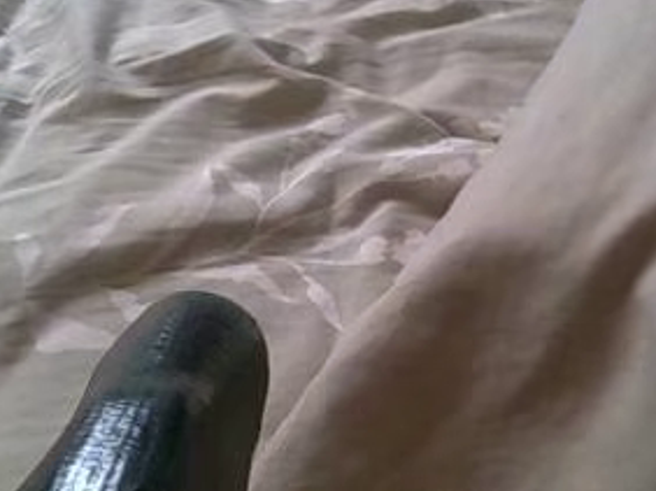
Input: For this image, determine the depth of the spot at pixel x=524, y=473. Report lengths in centimetres. Return JSON.
Output: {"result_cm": 22.3}
Input: The spot at pixel x=489, y=98 — depth (centimetres)? Return JSON.
Output: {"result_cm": 41.9}
Input: how much farther is the spot at pixel x=364, y=182 compared to the spot at pixel x=594, y=154
Report lengths in centimetres. Return JSON.
Output: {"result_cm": 14.3}
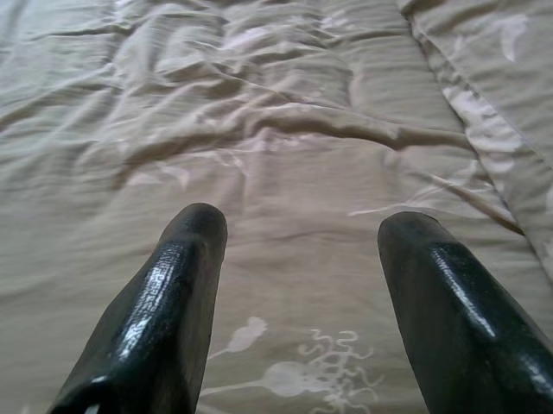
Input: For this image, determine the depth of the spot at pixel x=44, y=323. Report lengths in centimetres. Return JSON.
Output: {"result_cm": 24.2}
Input: The spot at pixel x=295, y=327 — depth (centimetres)? Return JSON.
Output: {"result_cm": 24.0}
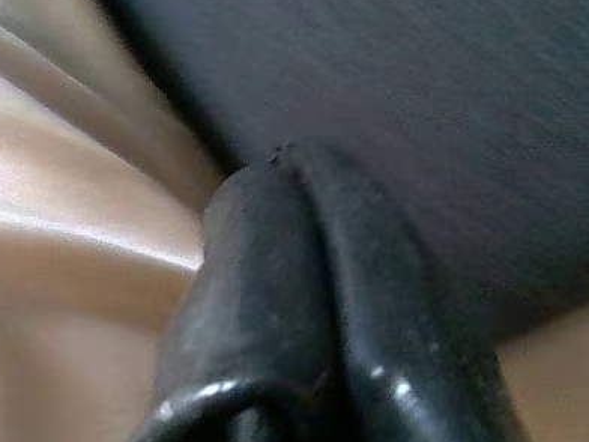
Input: For this image, determine the depth of the spot at pixel x=356, y=271. Report lengths in centimetres. Return JSON.
Output: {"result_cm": 6.1}
Input: The spot at pixel x=410, y=233 — depth (centimetres)? Return JSON.
Output: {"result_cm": 6.8}
